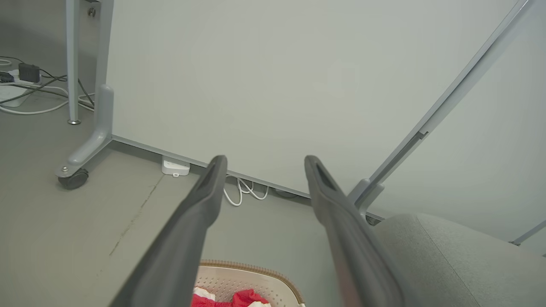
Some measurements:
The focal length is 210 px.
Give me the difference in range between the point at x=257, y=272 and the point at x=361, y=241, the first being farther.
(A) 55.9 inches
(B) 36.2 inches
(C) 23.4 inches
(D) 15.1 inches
(D)

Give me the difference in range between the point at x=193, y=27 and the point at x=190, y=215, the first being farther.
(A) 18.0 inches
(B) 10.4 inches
(A)

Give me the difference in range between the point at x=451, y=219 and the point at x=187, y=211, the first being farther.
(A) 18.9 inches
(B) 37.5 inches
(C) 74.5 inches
(B)

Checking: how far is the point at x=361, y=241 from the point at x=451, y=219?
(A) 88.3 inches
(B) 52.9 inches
(B)

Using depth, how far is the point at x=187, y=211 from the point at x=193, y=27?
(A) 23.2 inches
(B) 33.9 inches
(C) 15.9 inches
(A)

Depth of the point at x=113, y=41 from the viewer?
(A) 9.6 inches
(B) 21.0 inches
(B)

